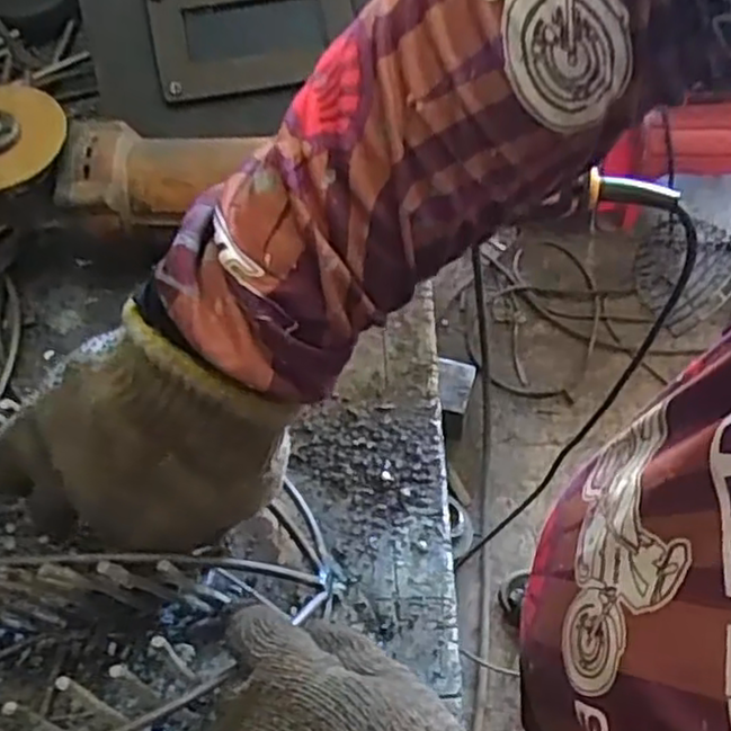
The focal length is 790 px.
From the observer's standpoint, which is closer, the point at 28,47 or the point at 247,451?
the point at 247,451

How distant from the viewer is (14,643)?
1.366 ft

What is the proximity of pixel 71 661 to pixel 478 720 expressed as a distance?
3.038 ft

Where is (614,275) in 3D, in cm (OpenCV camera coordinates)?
(47.9, -17.0, 149.9)

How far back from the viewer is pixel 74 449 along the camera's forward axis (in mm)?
327

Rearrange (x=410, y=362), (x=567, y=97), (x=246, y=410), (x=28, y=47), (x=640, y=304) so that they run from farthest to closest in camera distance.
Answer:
1. (x=640, y=304)
2. (x=28, y=47)
3. (x=410, y=362)
4. (x=246, y=410)
5. (x=567, y=97)

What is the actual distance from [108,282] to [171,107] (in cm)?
13.0

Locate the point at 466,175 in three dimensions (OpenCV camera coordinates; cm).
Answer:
(3.4, -6.1, 26.3)

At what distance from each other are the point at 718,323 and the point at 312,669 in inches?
53.87

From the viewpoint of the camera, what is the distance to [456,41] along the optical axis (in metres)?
0.25

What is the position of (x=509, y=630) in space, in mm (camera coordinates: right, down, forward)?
(234, 431, 1218)

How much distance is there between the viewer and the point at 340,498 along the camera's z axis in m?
0.44

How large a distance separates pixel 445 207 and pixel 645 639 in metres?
0.17

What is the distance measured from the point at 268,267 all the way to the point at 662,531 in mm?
168

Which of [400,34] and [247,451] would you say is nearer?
[400,34]

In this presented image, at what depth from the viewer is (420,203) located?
27.0 centimetres

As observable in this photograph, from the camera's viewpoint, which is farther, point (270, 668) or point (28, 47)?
point (28, 47)

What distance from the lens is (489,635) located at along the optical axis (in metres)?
1.21

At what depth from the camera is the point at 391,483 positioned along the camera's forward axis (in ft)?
1.43

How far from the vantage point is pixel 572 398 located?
1.44m

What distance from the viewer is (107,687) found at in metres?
0.41

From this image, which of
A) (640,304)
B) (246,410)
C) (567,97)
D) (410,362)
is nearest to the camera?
(567,97)

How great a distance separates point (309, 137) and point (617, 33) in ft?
0.33
